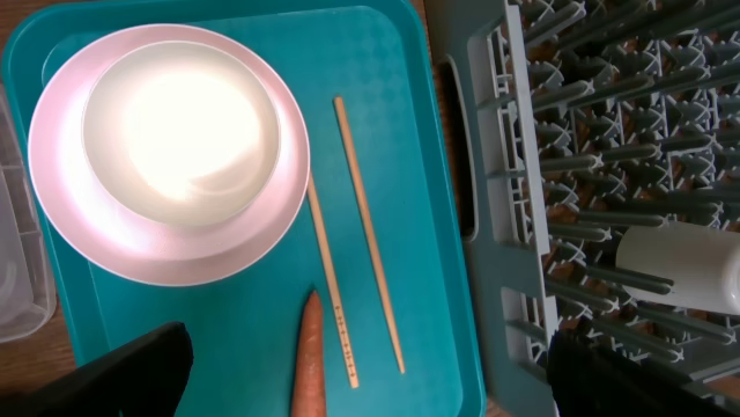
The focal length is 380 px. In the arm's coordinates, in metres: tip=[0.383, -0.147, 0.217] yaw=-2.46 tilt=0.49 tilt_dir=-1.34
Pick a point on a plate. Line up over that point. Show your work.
Plate: pixel (153, 253)
Going straight down, the gripper lands at: (310, 246)
Offset right in the image ≈ -0.116 m
Offset up in the image ≈ -0.004 m
Image right, in the arm's axes = (cos(yaw), sin(yaw)) = (cos(-2.46), sin(-2.46)) = (-0.777, -0.630)
Image up, in the arm's axes = (-sin(yaw), cos(yaw)) = (0.630, -0.777)
Move = offset right · image right + offset up · image up = -0.116 · (-0.777, -0.630) + (-0.004) · (0.630, -0.777) = (0.088, 0.076) m
New position = tip + move = (0.383, -0.147) + (0.088, 0.076) = (0.471, -0.071) m
Distance to move = √(0.088² + 0.076²) = 0.116 m
Already lined up (within 0.02 m)? 0.116 ≥ 0.02, so no
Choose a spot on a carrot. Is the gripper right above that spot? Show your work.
Carrot: pixel (309, 392)
Going straight down, the gripper lands at: (310, 246)
Offset right in the image ≈ -0.001 m
Offset up in the image ≈ -0.111 m
Image right, in the arm's axes = (cos(yaw), sin(yaw)) = (cos(-2.46), sin(-2.46)) = (-0.777, -0.630)
Image up, in the arm's axes = (-sin(yaw), cos(yaw)) = (0.630, -0.777)
Move = offset right · image right + offset up · image up = -0.001 · (-0.777, -0.630) + (-0.111) · (0.630, -0.777) = (-0.069, 0.087) m
New position = tip + move = (0.383, -0.147) + (-0.069, 0.087) = (0.314, -0.060) m
Distance to move = √((-0.069)² + 0.087²) = 0.111 m
Lined up (within 0.02 m)? 0.111 ≥ 0.02, so no
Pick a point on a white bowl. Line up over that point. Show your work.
White bowl: pixel (180, 126)
Going straight down, the gripper lands at: (310, 246)
Offset right in the image ≈ -0.097 m
Offset up in the image ≈ 0.092 m
Image right, in the arm's axes = (cos(yaw), sin(yaw)) = (cos(-2.46), sin(-2.46)) = (-0.777, -0.630)
Image up, in the arm's axes = (-sin(yaw), cos(yaw)) = (0.630, -0.777)
Move = offset right · image right + offset up · image up = -0.097 · (-0.777, -0.630) + 0.092 · (0.630, -0.777) = (0.133, -0.010) m
New position = tip + move = (0.383, -0.147) + (0.133, -0.010) = (0.516, -0.157) m
Distance to move = √(0.133² + (-0.010)²) = 0.133 m
Already lined up (within 0.02 m)? 0.133 ≥ 0.02, so no
